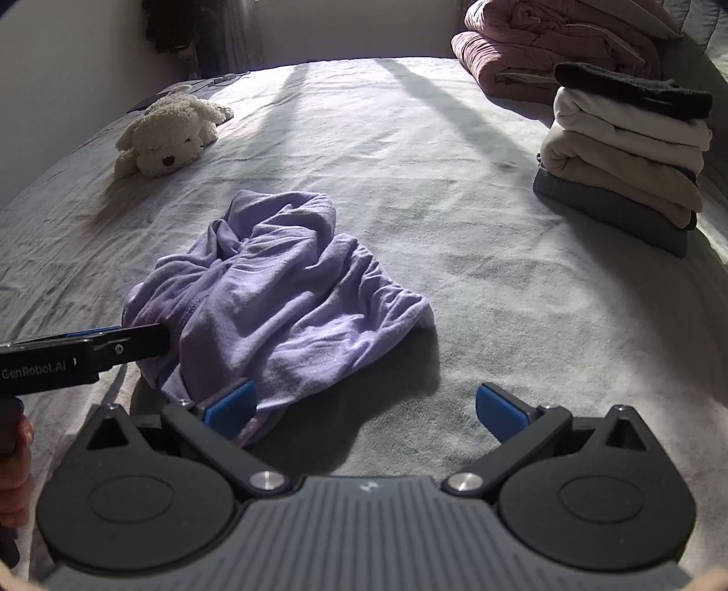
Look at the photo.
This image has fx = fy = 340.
farthest of the white plush dog at (169, 137) and the surface at (625, 215): white plush dog at (169, 137)
direct distance the white plush dog at (169, 137)–the surface at (483, 169) (centimetres): 46.5
dist the surface at (635, 323) to the surface at (241, 36) (centimetres): 272.9
viewer distance to the surface at (483, 169) (centimetres): 36.3
depth reading for the surface at (241, 36) (centimetres): 176.3
farther target (the surface at (635, 323), the surface at (316, 37)): surface at (316, 37)
camera-to-surface at (476, 318) distance (centimetres): 22.0
